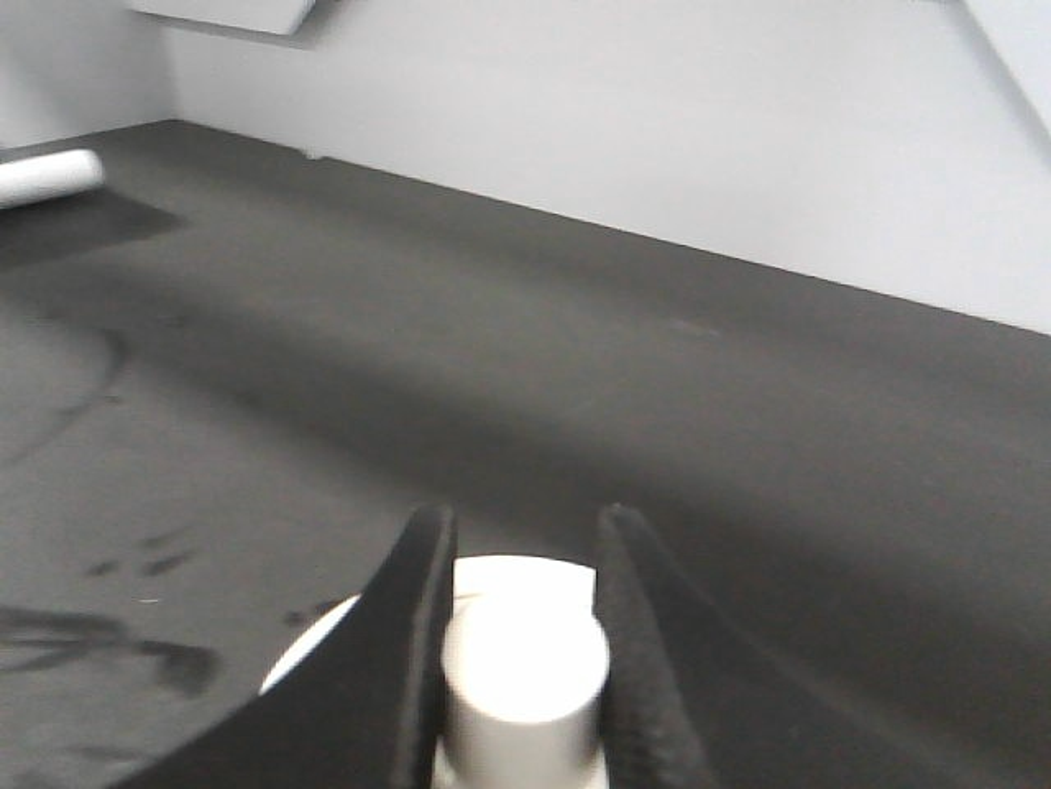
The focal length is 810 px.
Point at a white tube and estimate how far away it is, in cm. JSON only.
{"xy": [35, 179], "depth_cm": 72.9}
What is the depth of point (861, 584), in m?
0.379
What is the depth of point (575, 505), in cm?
41.8
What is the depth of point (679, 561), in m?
0.386
